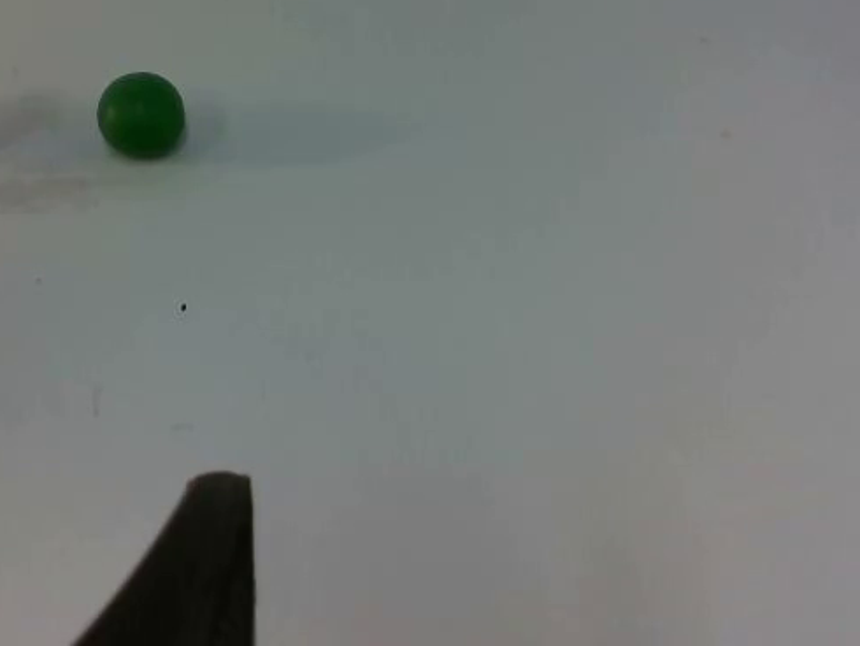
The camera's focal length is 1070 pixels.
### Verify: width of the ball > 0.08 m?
Nope.

